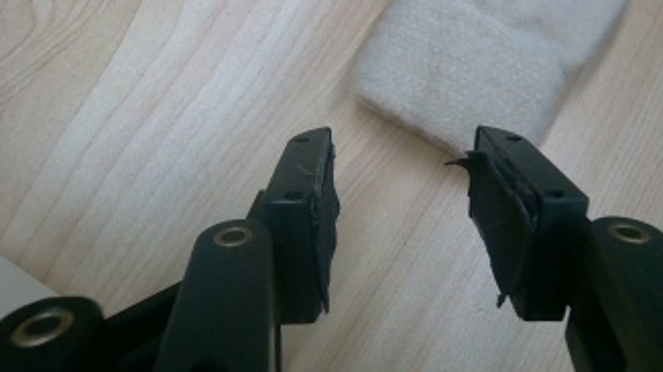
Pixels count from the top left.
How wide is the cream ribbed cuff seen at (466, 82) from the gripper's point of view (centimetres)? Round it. 7 centimetres.
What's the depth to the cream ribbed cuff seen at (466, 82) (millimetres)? 159 millimetres.
